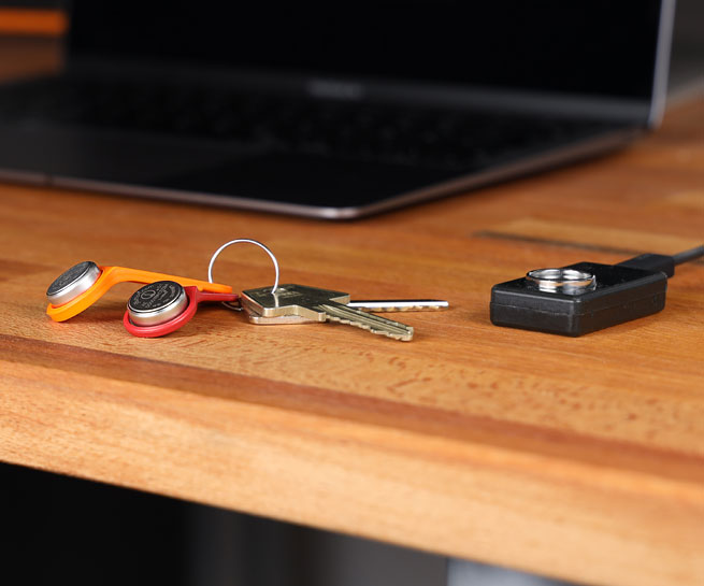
How much is the distance from the gold colored key at 319,308 to the red key fob at 164,308?
(1) 44 mm
(2) 5 mm
(3) 21 mm
(4) 10 mm
1
What is the depth value of the gold colored key at 319,308?
(1) 295 mm
(2) 458 mm
2
i need the depth for the black plastic housing at 580,308
(1) 261 mm
(2) 445 mm
2
How far is the orange key fob at 102,280 from me, looking through this camera?
(1) 234 mm
(2) 456 mm
2
Camera-to-silver key at 357,305 range?
(1) 465 mm
(2) 2175 mm
(3) 1300 mm
(4) 777 mm
1
Tell me the distance from the viewpoint to the red key fob at 164,308.
(1) 817 mm
(2) 239 mm
(3) 442 mm
(4) 1509 mm
3
